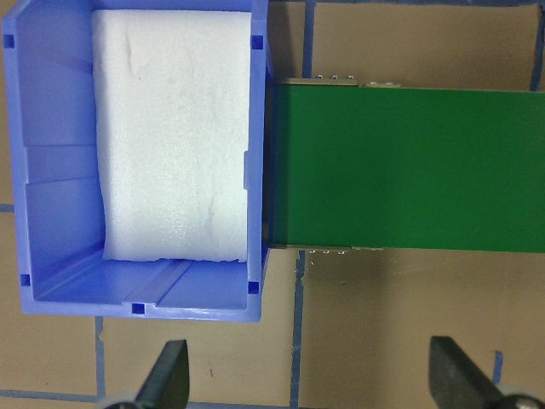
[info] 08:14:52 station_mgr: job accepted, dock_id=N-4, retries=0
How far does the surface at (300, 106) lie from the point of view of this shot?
Roughly 35.6 centimeters
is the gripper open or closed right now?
it's open, with the two fingers spread wide apart.
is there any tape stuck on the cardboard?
yes, blue strips of it
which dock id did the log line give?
N-4
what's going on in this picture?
a blue plastic bin with a white foam-like sheet in it sits next to a flat green strip that looks like a conveyor belt, over taped cardboard, with two dark gripper fingers at the bottom.
